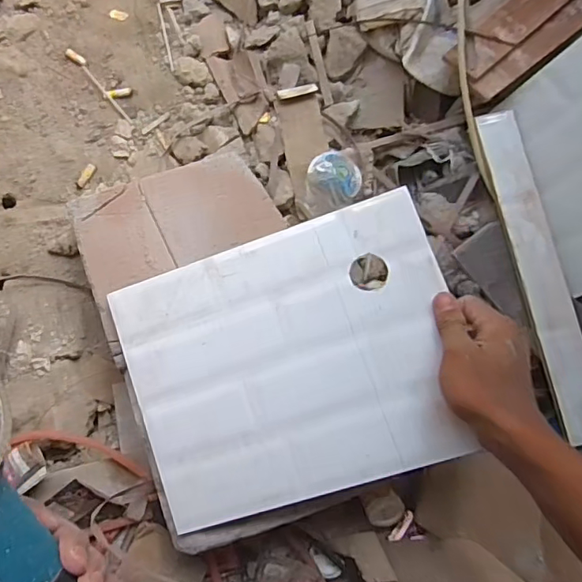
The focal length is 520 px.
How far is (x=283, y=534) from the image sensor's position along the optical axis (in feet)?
2.003

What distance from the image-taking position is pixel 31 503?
31.7cm

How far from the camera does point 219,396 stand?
50.8 centimetres

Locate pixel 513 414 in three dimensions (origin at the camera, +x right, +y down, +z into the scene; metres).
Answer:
(0.164, 0.095, 0.432)

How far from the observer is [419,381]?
0.508 m

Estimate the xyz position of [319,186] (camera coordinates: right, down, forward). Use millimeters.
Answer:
(29, -134, 679)

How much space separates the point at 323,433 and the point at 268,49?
1.669 feet

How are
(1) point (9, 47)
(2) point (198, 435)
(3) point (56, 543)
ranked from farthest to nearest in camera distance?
(1) point (9, 47)
(2) point (198, 435)
(3) point (56, 543)

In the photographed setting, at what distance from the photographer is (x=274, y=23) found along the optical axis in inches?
28.39

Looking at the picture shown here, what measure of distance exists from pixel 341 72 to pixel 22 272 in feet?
1.624

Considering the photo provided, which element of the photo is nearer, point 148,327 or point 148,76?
point 148,327

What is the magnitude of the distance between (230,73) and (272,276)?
34.6 centimetres

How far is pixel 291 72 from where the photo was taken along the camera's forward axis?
2.311ft

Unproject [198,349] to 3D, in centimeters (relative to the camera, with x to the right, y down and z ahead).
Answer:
(-9.6, 5.9, 50.9)

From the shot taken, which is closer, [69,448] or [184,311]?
[184,311]

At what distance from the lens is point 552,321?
0.656 m

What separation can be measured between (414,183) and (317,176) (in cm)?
13.3

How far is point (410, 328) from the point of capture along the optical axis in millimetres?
512

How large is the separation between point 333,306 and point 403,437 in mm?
136

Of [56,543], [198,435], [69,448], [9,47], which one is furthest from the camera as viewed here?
[9,47]

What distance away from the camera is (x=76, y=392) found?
0.576m

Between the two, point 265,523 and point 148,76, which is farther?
point 148,76

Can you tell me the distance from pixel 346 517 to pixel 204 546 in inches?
7.09
